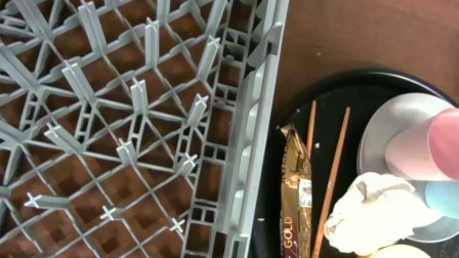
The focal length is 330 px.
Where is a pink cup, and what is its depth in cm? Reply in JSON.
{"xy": [436, 152], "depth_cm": 33.4}
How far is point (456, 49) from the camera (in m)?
0.478
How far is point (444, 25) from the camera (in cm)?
47.8
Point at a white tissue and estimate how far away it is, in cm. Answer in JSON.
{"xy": [377, 214], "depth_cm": 35.2}
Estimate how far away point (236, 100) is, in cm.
37.3
